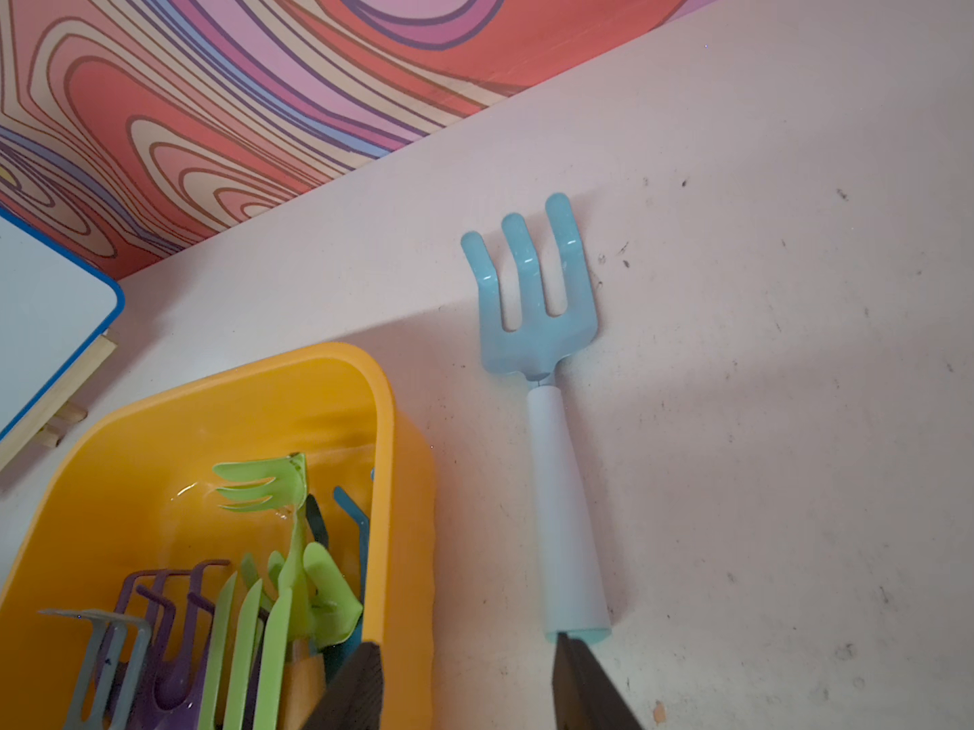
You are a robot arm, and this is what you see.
(1) wrist camera vertical offset from the gripper's centerline to the blue rake seen at (538, 310)
I need it in m. Use signs: + is up.
Solution: 0.019
(2) What is the remaining forward travel for the fingers to reach the blue rake seen at (538, 310)? I need it in m.
Solution: 0.185
(3) I'm aiming for the blue rake seen at (538, 310): left or right from here?
Solution: right
